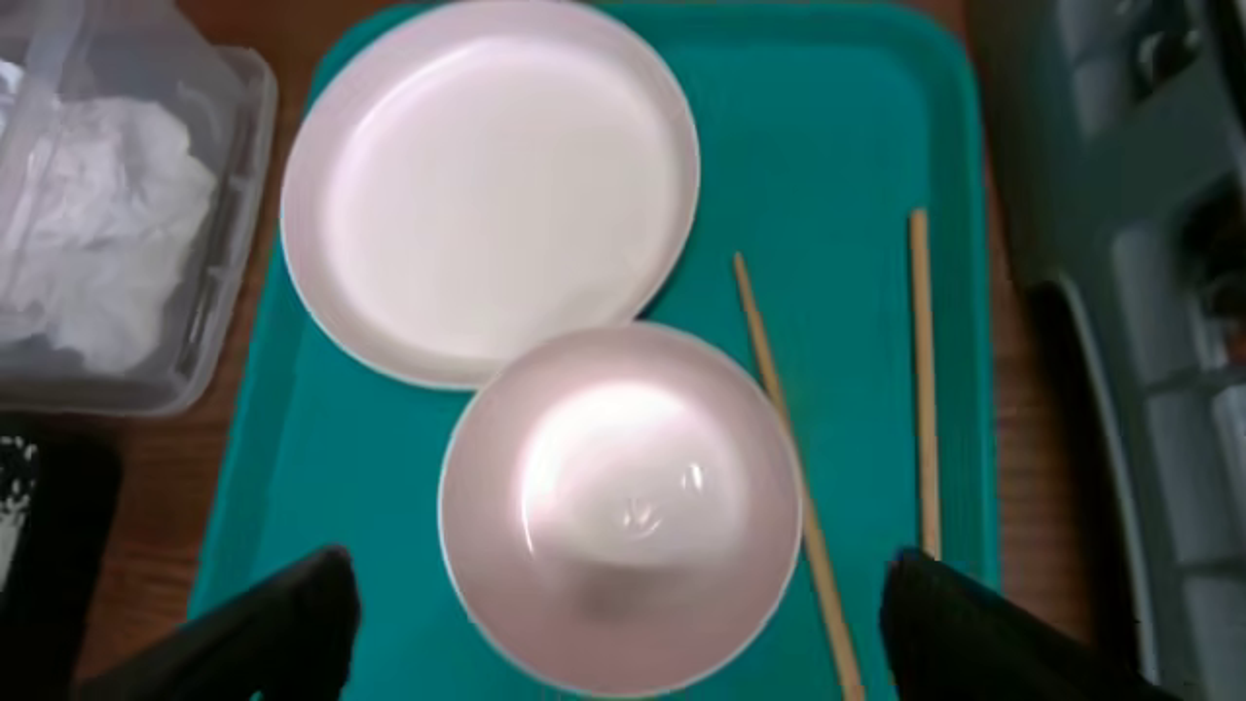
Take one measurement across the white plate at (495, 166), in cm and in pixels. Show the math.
True size ≈ 18.5 cm
Edges: (290, 269), (685, 98)
Size in pixels = √((685 − 290)² + (269 − 98)²) = 430 px
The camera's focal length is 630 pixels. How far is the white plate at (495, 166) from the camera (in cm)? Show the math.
Depth = focal length × true size / size in pixels = 630 × 18.5 / 430 = 27.1 cm
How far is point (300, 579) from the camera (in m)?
0.080
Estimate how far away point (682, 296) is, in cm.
27.2
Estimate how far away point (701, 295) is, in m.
0.271
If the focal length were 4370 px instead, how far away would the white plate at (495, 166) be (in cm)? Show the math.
Depth = focal length × true size / size in pixels = 4370 × 18.5 / 430 = 188.0 cm
